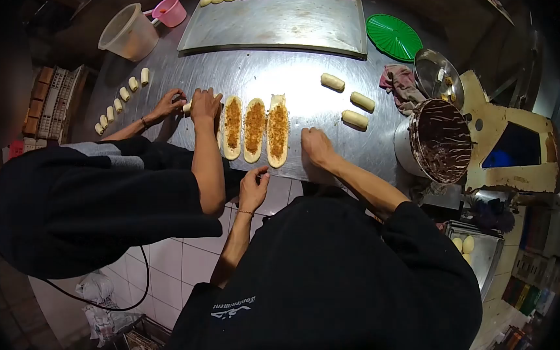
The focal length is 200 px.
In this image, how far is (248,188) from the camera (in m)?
0.49

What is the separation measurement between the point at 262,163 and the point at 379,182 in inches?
13.21

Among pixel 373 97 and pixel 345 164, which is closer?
pixel 345 164

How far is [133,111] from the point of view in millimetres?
663

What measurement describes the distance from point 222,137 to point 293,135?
223 mm

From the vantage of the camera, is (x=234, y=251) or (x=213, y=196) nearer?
(x=213, y=196)

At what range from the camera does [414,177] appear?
1.756 ft

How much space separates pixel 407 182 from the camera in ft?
1.78

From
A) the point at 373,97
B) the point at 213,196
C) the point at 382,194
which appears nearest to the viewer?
the point at 213,196

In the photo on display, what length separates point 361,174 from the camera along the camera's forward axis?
0.42m

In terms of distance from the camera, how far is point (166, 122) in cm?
64.2

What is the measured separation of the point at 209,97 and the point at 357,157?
1.550 ft

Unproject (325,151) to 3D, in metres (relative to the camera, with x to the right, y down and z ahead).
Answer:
(0.114, -0.059, 0.488)

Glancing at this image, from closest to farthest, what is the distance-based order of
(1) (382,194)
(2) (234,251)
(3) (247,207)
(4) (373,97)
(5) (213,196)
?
(5) (213,196) → (1) (382,194) → (2) (234,251) → (3) (247,207) → (4) (373,97)

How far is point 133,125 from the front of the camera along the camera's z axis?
1.525 feet

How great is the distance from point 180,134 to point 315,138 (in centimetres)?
45.5

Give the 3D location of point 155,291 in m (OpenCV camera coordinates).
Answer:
(-1.272, 1.184, 1.496)

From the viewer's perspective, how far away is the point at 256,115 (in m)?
0.60

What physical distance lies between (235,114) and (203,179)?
325 mm

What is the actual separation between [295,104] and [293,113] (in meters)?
0.03

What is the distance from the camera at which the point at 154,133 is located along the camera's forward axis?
25.58 inches

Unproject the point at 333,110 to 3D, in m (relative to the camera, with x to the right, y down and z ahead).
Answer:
(0.165, -0.198, 0.582)

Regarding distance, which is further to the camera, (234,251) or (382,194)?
(234,251)
